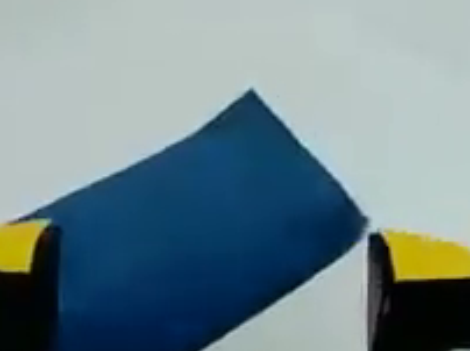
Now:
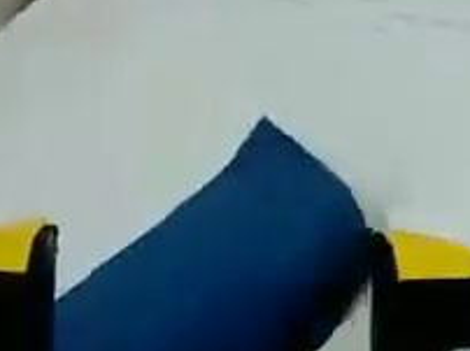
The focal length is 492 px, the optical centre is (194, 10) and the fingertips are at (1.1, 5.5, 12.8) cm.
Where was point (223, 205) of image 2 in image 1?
[200, 160]
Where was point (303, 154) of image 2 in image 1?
[287, 129]
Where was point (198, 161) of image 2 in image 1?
[180, 117]
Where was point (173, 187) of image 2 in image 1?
[148, 139]
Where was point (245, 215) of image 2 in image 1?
[222, 173]
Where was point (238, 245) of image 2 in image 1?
[214, 199]
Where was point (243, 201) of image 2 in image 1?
[221, 160]
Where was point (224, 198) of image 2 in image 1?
[202, 154]
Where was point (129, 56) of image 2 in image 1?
[121, 10]
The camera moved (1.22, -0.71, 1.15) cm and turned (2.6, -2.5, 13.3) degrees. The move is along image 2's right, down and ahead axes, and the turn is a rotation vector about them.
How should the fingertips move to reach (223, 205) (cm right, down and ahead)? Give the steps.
Same point in image 1: (200, 160)
Lens distortion: noticeable, but triangulation still works here
With the camera's turn undone = (200, 160) rotated by (-2.6, 2.5, -13.3) degrees = (259, 177)
Parallax in x = 259 − 223 = 36 px
Pixels from centre = 259 − 194 = 65 px
Depth = (focal length × move right − pixels from centre × move ahead) ÷ parallax = (492 × 1.22 − 65 × 1.15) ÷ 36 = (600.24 − 74.75) ÷ 36 = 525.49 ÷ 36 = 14.6 cm
Right of the camera ≈ 0.9 cm
Down from the camera ≈ 6.1 cm
Offset = (right, down, depth) − fingertips = (0.9, 6.1, 14.6) − (1.1, 5.5, 12.8) = (-0.2, 0.6, 1.8) cm
Between the fingers? no
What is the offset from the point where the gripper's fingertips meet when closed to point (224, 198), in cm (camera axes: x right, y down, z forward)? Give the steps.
Same point in image 1: (202, 154)
Lens distortion: noticeable, but triangulation still works here
With the camera's turn undone = (202, 154) rotated by (-2.6, 2.5, -13.3) degrees = (260, 171)
Parallax in x = 260 − 224 = 36 px
Pixels from centre = 260 − 194 = 66 px
Depth = (focal length × move right − pixels from centre × move ahead) ÷ parallax = (492 × 1.22 − 66 × 1.15) ÷ 36 = (600.24 − 75.9) ÷ 36 = 524.34 ÷ 36 = 14.6 cm
Right of the camera ≈ 0.9 cm
Down from the camera ≈ 5.9 cm
Offset = (right, down, depth) − fingertips = (0.9, 5.9, 14.6) − (1.1, 5.5, 12.8) = (-0.2, 0.4, 1.8) cm
Between the fingers? no
